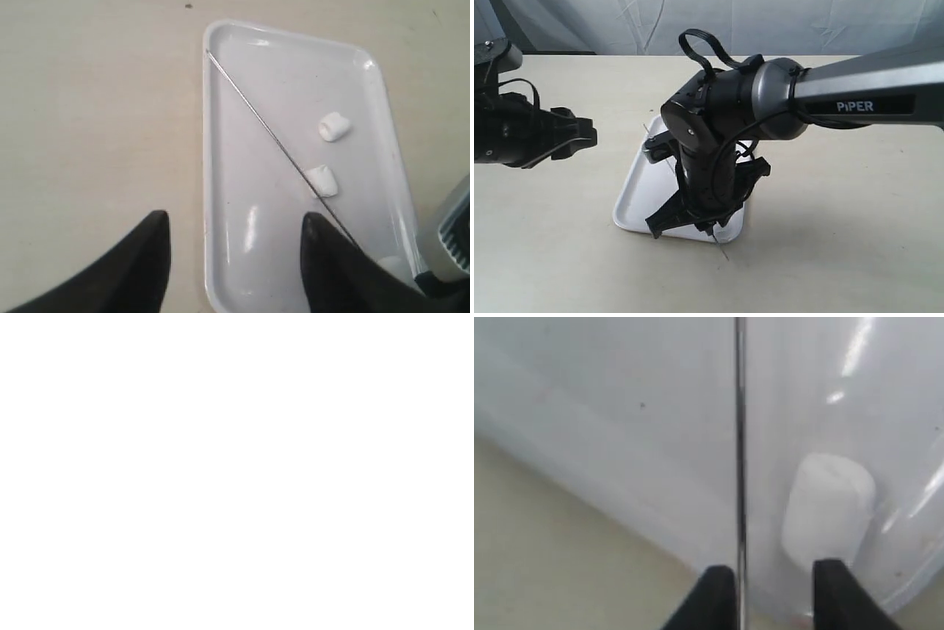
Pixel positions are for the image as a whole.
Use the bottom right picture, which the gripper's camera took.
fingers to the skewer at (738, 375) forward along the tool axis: 3.8 centimeters
